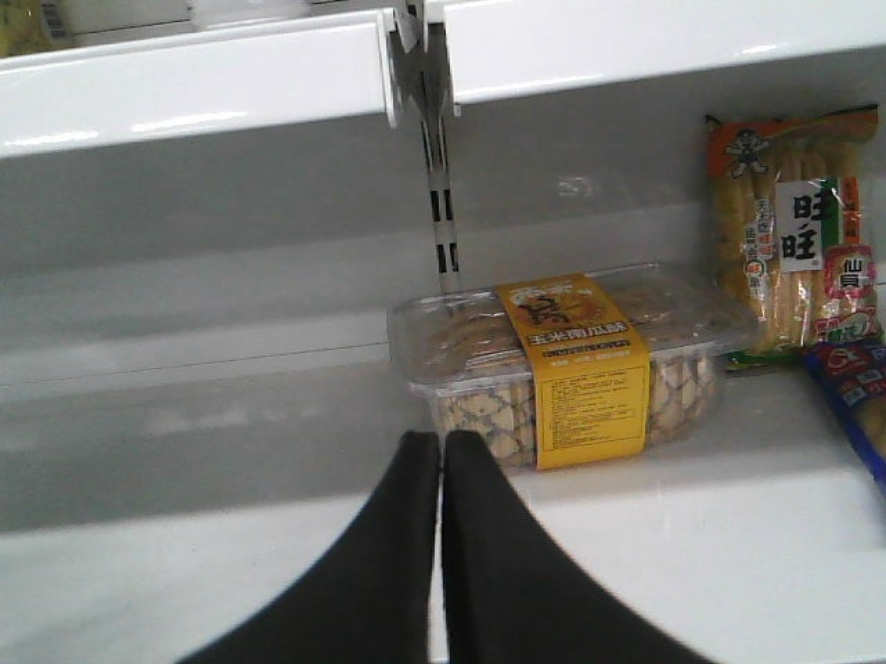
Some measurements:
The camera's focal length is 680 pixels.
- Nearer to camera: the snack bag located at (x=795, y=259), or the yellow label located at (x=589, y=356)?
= yellow label
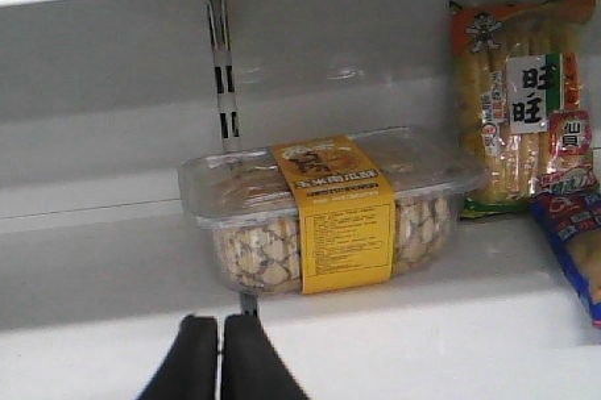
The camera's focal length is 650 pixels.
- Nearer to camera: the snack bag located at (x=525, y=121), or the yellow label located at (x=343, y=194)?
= yellow label
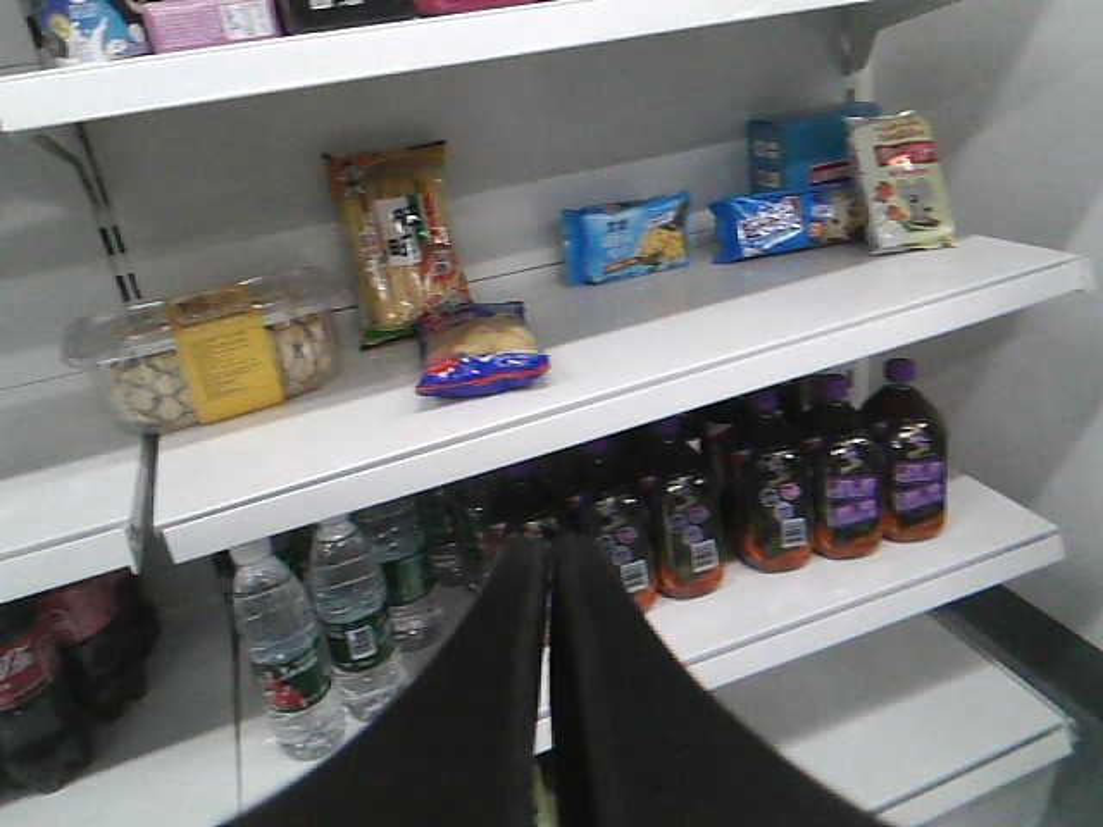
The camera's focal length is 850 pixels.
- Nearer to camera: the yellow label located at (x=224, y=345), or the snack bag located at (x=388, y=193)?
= yellow label
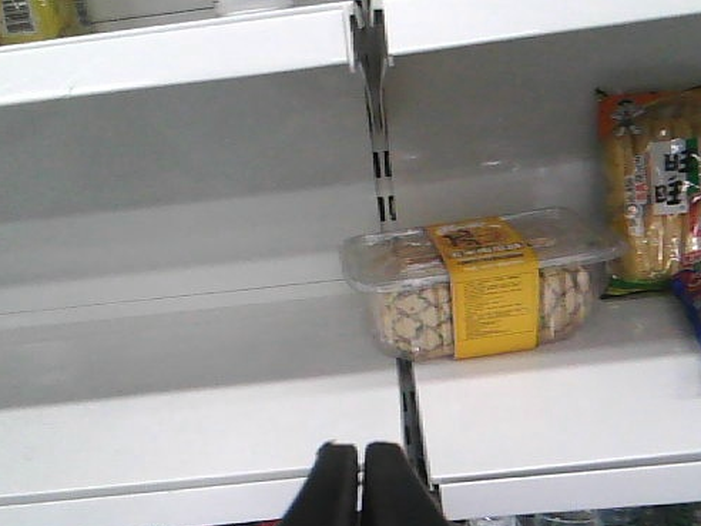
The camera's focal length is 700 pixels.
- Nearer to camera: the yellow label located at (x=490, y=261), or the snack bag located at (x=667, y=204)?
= yellow label
